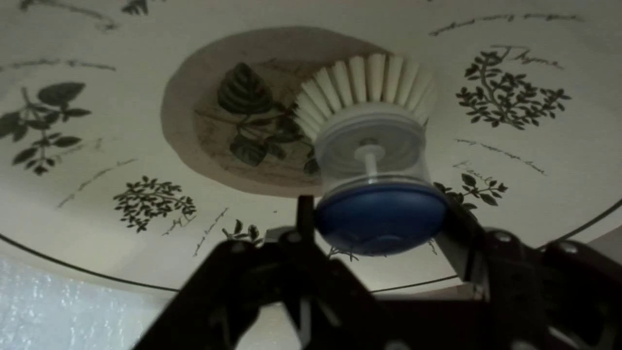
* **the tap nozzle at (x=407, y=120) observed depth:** Not in this picture
* **depth at the surface at (x=187, y=204):** 10 inches
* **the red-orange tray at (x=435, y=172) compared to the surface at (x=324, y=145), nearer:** Can't see any red-orange tray
* **the surface at (x=389, y=249) distance to camera:** 6 inches
* **Euclidean the surface at (x=277, y=146)–the white bowl at (x=82, y=218):** 5 inches
